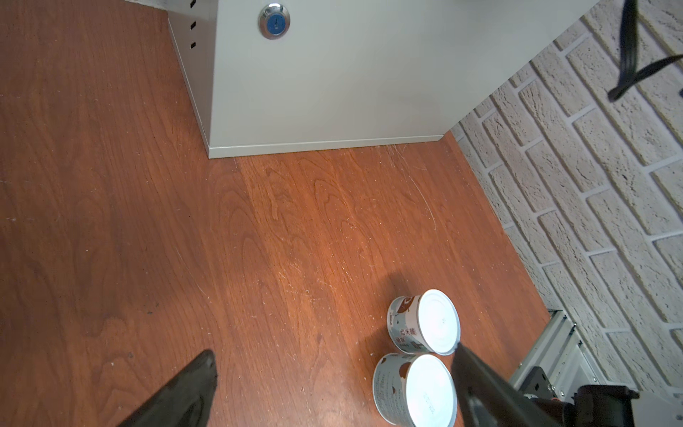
Report the distance the pale lid seen at (437, 315) lies ahead of the fingertips along the gripper's heading.

approx. 169 mm

Need to know: does aligning with the round lock require a leftward move of the jaws?

yes

Along the gripper's pointing direction, how far is the fingertip plane from the round lock?

approx. 178 mm

how much do we shift the wrist sideways to center the fingers on the pale lid seen at (437, 315)

right: 138 mm

vertical offset, wrist-cam image, gripper line to the round lock

up: 139 mm

